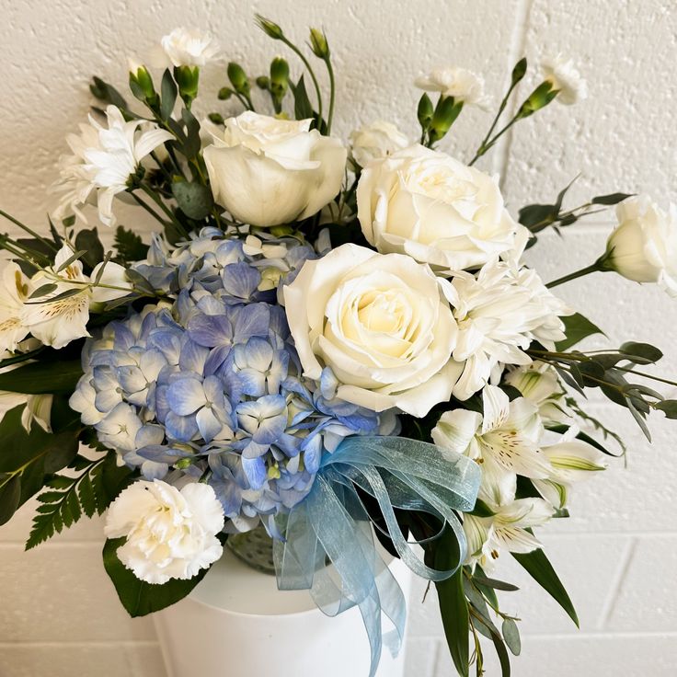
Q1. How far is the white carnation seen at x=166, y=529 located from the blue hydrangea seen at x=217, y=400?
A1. About 0.078 meters, straight-line.

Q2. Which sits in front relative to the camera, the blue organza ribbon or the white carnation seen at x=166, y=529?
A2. Pretty sure it's the white carnation.

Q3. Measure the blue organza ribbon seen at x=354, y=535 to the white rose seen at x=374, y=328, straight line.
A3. That's roughly 0.151 meters.

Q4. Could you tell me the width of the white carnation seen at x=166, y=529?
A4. 0.065 meters or so.

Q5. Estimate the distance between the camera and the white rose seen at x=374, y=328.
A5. Its depth is about 0.562 meters.

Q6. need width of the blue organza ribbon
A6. About 0.127 meters, judging by the image.

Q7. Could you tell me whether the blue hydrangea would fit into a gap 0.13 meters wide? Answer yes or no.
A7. no

